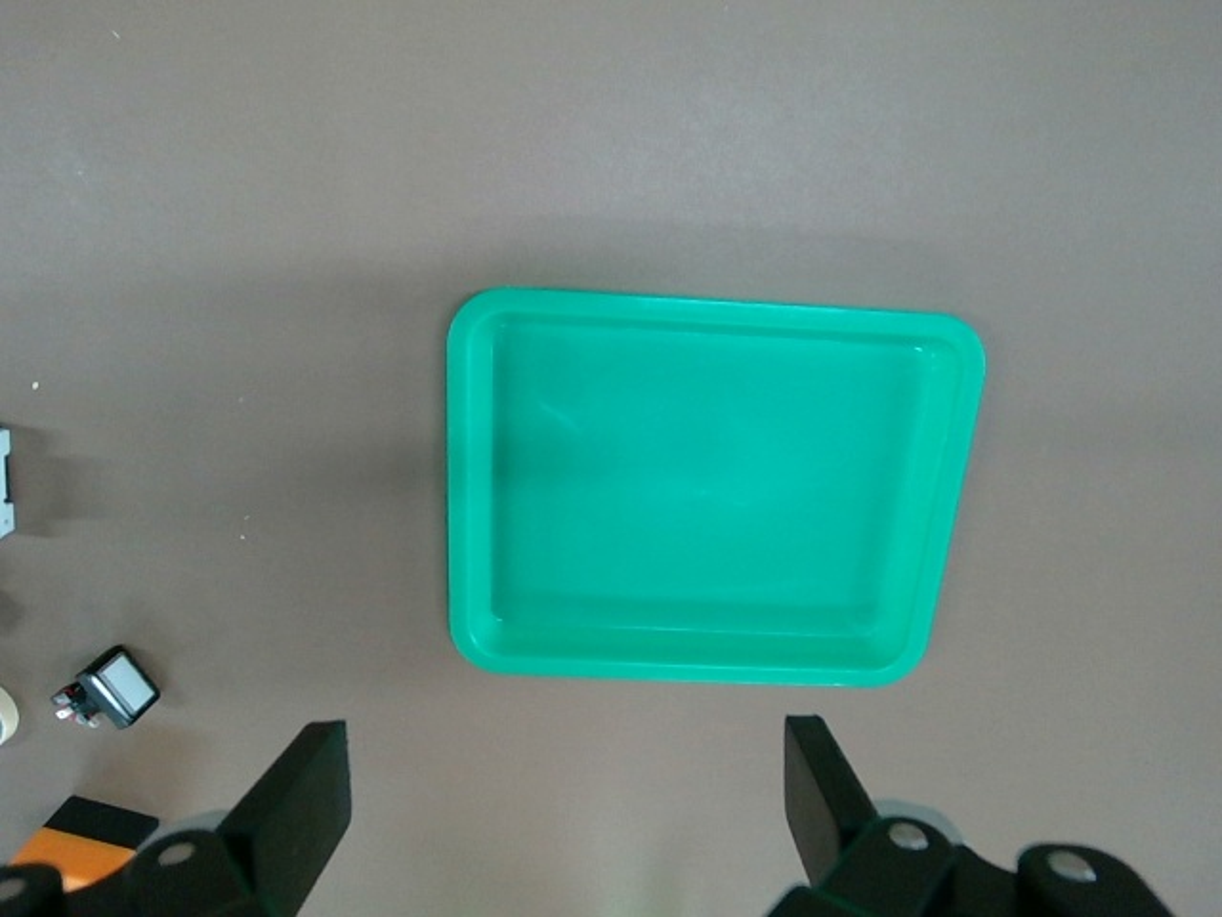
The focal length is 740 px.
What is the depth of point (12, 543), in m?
0.508
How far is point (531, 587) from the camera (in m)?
0.523
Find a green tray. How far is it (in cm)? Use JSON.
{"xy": [707, 491], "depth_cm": 50.2}
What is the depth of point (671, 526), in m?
0.510
